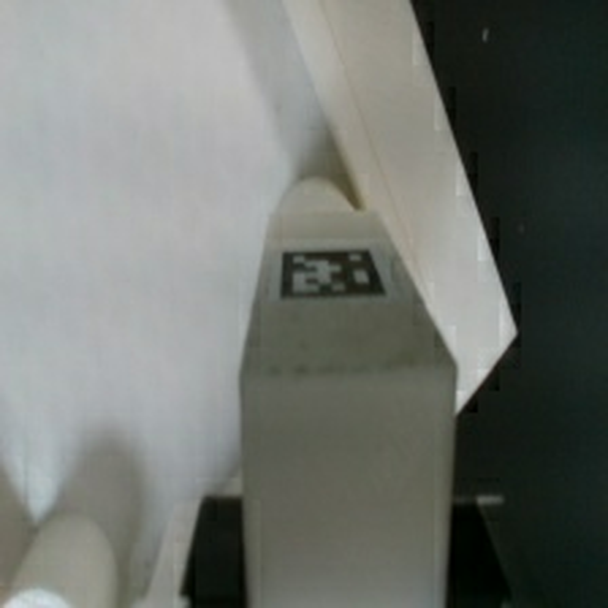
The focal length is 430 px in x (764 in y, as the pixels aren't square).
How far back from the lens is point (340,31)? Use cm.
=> 12.1 cm
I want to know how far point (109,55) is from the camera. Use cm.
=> 13.9 cm
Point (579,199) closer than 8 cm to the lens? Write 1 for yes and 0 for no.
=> 0
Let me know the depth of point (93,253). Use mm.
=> 148 mm
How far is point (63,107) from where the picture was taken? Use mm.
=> 140 mm
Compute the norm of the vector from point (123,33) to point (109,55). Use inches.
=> 0.2 in
